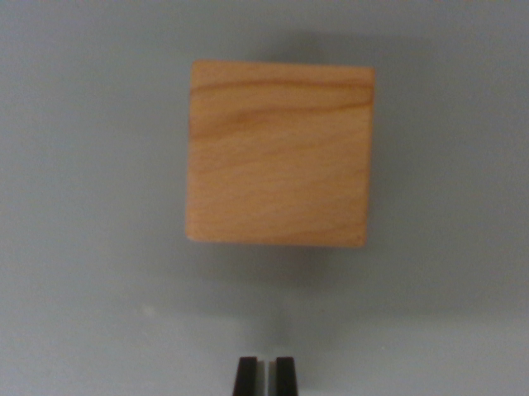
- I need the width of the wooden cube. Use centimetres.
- 4.4 cm
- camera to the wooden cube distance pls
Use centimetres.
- 12.1 cm
